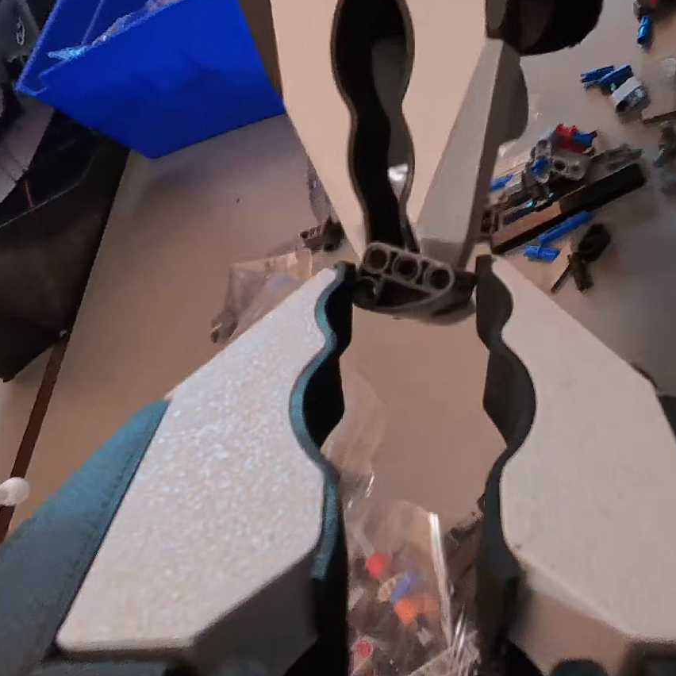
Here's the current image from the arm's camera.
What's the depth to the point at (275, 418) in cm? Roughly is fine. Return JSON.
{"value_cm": 9}
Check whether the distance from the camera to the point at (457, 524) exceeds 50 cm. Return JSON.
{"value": false}
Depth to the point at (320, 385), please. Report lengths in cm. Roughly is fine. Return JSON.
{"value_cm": 10}
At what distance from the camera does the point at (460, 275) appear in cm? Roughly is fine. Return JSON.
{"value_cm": 14}
